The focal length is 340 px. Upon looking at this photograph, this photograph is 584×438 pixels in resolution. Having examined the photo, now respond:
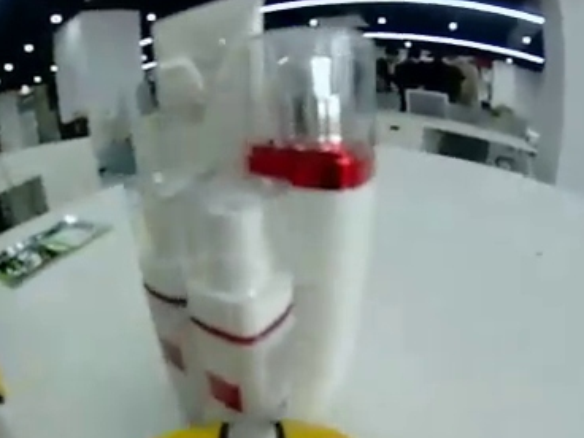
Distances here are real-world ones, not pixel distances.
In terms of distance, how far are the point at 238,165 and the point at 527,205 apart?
588 mm

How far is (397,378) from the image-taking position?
0.170 m

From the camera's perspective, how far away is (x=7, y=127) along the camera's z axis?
3.392m

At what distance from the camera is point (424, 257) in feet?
1.004

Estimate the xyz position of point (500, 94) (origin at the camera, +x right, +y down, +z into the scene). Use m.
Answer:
(2.778, -1.760, 3.555)

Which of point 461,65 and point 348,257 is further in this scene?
point 461,65

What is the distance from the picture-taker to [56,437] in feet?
0.377

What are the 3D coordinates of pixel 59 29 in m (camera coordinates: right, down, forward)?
(-3.155, -2.970, 3.346)

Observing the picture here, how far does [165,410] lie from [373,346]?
0.433 ft

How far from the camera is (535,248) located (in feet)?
1.102

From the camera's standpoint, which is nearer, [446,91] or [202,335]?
[202,335]

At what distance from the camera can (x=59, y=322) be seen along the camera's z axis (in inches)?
8.14

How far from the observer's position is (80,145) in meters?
1.810

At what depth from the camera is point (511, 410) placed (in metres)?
0.138

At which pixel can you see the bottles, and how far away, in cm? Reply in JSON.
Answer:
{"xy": [235, 238], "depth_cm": 8.8}

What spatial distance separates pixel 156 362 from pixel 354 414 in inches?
4.84

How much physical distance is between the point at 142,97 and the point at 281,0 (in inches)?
98.75

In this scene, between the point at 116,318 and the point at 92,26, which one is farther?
the point at 92,26
